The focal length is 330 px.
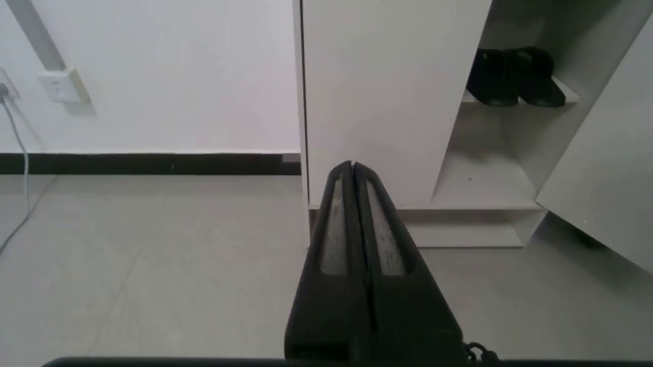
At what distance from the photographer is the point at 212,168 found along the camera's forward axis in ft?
2.88

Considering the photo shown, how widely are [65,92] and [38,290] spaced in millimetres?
414

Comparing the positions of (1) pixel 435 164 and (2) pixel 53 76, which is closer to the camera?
(1) pixel 435 164

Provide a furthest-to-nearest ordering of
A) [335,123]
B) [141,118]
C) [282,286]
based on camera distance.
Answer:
[141,118], [282,286], [335,123]

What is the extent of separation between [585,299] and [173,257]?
0.84 meters

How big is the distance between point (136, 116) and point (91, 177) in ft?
0.81

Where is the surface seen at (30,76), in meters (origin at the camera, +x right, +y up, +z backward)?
(-0.637, 0.242, -0.724)

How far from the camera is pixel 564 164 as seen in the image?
1.875 ft

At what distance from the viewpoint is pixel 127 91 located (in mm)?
744

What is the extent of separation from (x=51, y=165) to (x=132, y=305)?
512 millimetres

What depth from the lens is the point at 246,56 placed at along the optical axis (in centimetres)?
69.4

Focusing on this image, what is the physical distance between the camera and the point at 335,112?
48.3 cm

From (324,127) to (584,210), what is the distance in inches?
18.64

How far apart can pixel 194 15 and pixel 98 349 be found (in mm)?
630

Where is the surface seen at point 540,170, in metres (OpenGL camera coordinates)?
(0.425, 0.035, -0.655)

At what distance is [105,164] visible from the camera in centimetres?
86.9

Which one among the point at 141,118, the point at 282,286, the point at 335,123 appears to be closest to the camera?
the point at 335,123

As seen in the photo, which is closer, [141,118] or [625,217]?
[625,217]

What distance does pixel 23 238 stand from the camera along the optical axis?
29.71 inches

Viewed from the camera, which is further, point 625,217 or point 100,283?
point 100,283

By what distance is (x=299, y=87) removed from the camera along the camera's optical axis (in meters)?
0.45

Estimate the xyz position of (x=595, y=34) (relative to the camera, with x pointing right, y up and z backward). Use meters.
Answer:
(0.426, 0.243, -0.521)

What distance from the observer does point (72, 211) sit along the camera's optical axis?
80.6cm
